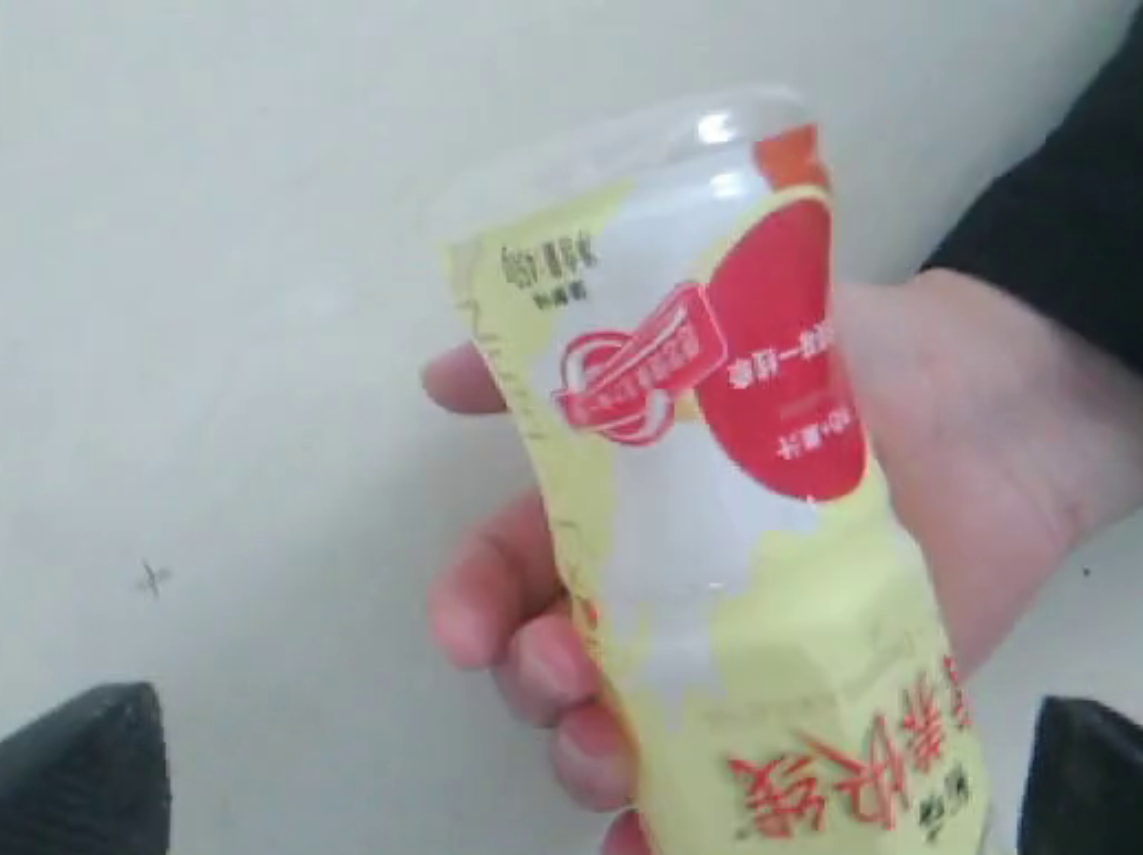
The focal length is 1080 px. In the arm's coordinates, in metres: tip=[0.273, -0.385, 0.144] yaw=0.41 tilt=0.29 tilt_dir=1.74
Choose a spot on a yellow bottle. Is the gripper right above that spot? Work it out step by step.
Yellow bottle: pixel (825, 754)
Where the gripper would land: (588, 668)
Gap right in the picture ≈ 0.026 m
Gap up in the picture ≈ -0.001 m
Picture right, in the arm's axes = (cos(yaw), sin(yaw)) = (cos(0.41), sin(0.41)) = (0.917, 0.399)
Picture up, in the arm's axes = (-sin(yaw), cos(yaw)) = (-0.399, 0.917)
Move = gap right × picture right + gap up × picture up = 0.026 × (0.917, 0.399) + (-0.001) × (-0.399, 0.917) = (0.024, 0.009) m
Target = tip + move = (0.273, -0.385) + (0.024, 0.009) = (0.297, -0.376) m
Length of the move = √(0.024² + 0.009²) = 0.026 m
Lined up (within 0.02 m)? 0.026 ≥ 0.02, so no
